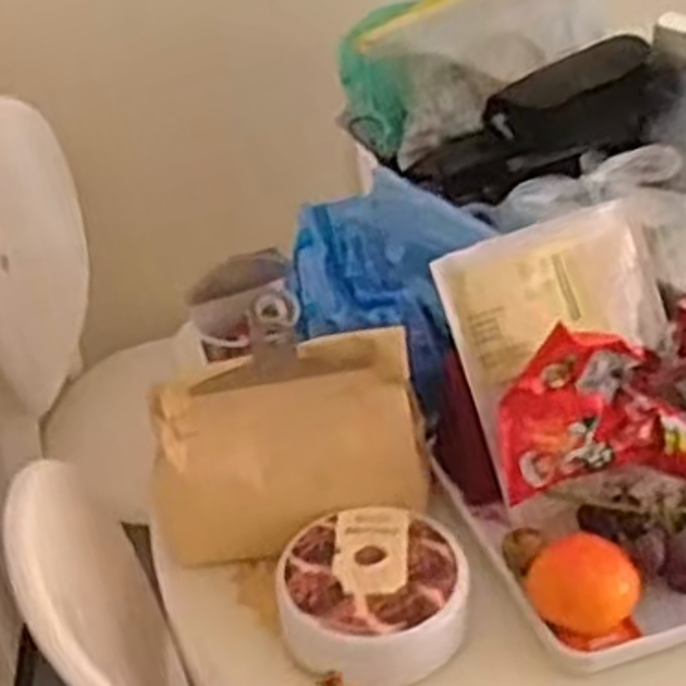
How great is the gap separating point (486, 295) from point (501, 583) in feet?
0.730

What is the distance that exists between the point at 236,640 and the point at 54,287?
0.745m

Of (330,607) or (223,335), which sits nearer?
(330,607)

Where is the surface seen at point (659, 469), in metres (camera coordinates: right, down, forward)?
(0.237, 0.096, 0.824)

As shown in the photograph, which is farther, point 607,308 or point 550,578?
point 607,308

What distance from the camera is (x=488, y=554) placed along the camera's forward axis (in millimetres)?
826

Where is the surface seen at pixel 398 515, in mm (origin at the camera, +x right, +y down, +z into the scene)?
(42, 133, 830)

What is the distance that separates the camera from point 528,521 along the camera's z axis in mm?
858

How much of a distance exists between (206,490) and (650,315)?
0.380m

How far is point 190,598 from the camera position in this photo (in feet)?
2.722

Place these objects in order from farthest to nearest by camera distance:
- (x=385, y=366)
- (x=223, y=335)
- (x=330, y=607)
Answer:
(x=223, y=335), (x=385, y=366), (x=330, y=607)

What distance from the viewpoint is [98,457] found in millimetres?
1295

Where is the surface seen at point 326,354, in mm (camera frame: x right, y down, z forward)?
(-13, 9, 839)

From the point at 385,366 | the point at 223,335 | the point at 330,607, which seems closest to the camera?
the point at 330,607

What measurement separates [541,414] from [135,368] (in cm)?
79.7

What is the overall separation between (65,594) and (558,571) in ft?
1.174

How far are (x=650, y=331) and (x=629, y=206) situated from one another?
120 millimetres

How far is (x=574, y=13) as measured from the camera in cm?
114.7

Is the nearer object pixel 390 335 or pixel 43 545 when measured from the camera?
pixel 43 545

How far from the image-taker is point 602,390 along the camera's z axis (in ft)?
2.695

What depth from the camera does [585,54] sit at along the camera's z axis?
1.086 metres

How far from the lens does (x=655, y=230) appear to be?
958 mm

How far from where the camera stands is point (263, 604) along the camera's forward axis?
842 millimetres
